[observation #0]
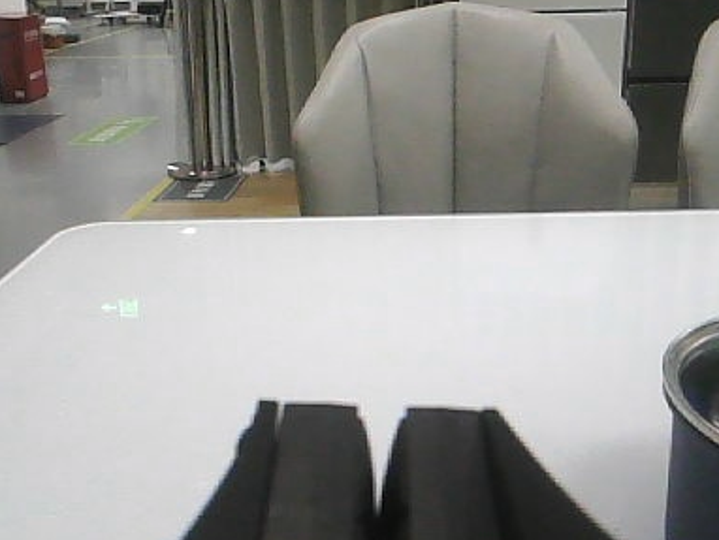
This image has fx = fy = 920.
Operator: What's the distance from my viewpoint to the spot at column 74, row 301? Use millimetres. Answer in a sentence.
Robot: The camera is 727 mm from the spot at column 74, row 301.
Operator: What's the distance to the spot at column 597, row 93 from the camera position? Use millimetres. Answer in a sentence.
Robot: That's 1270 mm.
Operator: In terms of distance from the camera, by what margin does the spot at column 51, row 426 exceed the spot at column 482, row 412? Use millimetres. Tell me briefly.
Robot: 442 mm.
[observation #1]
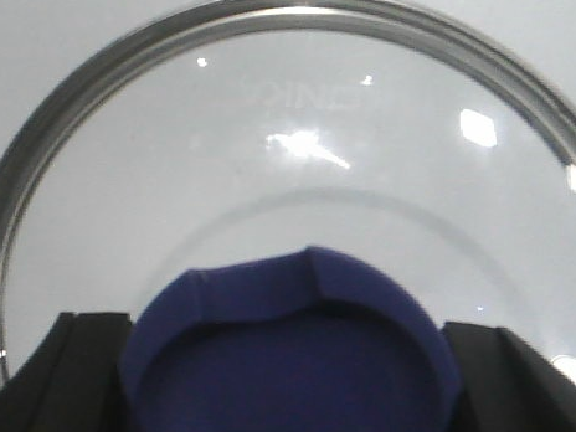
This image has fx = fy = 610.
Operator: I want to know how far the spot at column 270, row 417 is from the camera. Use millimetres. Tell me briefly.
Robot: Roughly 86 mm from the viewpoint.
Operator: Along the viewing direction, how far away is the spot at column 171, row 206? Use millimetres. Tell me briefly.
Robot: Close to 241 mm.
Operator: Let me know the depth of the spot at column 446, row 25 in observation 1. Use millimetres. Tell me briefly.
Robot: Roughly 152 mm.
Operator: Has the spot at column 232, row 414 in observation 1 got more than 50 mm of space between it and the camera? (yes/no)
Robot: Yes.
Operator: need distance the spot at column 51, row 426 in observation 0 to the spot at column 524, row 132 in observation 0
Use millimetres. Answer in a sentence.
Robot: That's roughly 932 mm.
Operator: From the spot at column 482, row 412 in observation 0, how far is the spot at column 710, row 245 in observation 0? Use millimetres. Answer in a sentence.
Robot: I get 768 mm.
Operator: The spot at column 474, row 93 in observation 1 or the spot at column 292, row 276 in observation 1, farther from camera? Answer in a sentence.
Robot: The spot at column 474, row 93 in observation 1 is further.
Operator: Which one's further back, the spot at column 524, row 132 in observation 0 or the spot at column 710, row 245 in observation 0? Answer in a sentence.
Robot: The spot at column 524, row 132 in observation 0 lies farther out.
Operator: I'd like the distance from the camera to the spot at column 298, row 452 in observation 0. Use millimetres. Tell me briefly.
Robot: Looks like 98 mm.
